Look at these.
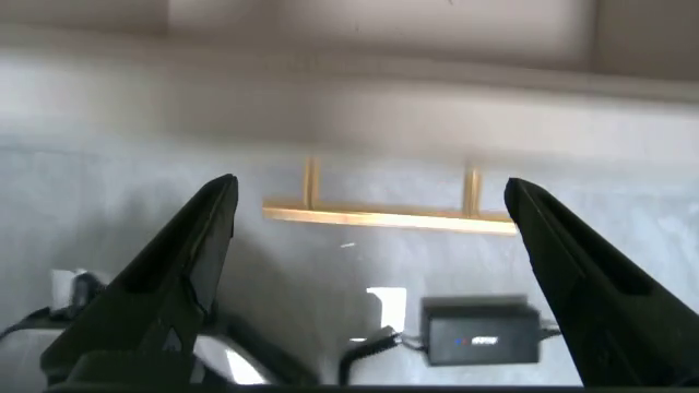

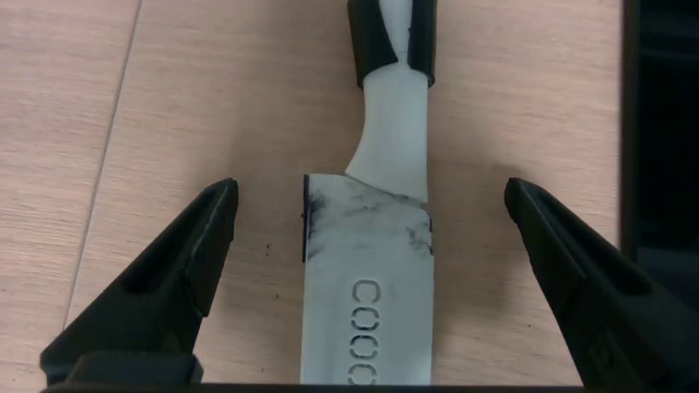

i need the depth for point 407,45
118mm from the camera.
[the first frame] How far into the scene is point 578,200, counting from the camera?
Its depth is about 705mm.
